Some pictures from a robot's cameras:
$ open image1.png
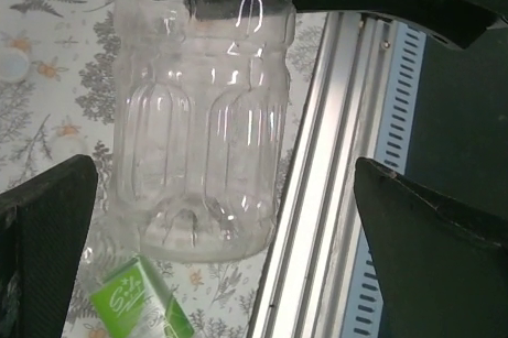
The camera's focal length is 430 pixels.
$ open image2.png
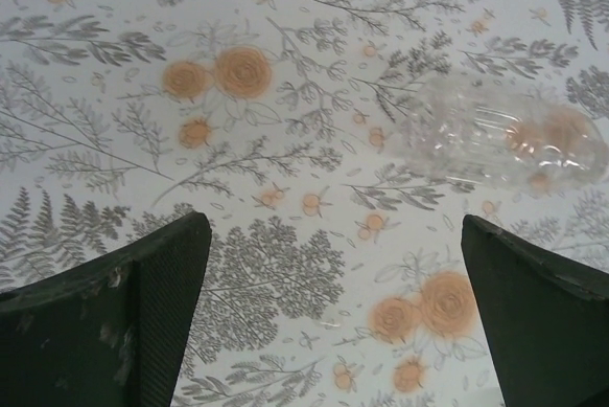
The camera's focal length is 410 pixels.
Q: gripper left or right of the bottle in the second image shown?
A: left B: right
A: A
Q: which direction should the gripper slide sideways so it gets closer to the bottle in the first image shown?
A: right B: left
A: B
